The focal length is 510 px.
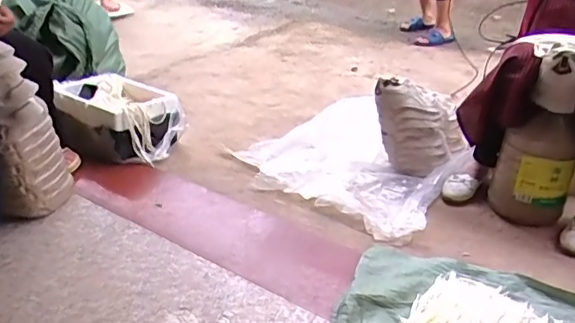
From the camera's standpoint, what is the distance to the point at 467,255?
1325mm

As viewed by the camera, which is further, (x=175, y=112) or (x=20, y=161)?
(x=175, y=112)

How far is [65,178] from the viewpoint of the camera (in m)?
1.445

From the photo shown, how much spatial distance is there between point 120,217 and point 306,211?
1.698ft

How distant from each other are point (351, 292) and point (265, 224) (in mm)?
318

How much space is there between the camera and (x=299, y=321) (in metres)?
1.078

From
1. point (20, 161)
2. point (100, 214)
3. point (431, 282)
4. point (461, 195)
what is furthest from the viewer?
point (461, 195)

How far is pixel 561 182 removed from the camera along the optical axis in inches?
56.49

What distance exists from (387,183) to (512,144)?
0.383 m

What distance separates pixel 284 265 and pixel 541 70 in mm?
850

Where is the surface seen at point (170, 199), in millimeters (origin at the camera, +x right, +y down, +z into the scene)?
(-334, 108, 1461)

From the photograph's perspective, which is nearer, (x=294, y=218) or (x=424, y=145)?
(x=294, y=218)

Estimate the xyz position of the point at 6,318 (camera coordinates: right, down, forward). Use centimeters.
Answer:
(-59.6, 33.3, 108.8)

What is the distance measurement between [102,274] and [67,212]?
302mm

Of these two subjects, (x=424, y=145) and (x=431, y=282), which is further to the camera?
(x=424, y=145)

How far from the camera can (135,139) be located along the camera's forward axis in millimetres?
1616

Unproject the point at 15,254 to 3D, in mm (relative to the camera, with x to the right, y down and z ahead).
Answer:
(-676, 231, 1272)

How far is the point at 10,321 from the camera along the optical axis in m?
1.083

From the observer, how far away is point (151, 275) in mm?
1204

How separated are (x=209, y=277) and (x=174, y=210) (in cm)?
32.9

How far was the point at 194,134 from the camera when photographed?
1.856m

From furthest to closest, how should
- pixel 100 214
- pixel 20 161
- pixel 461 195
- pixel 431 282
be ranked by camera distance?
pixel 461 195
pixel 100 214
pixel 20 161
pixel 431 282

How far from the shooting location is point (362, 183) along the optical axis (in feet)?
5.219
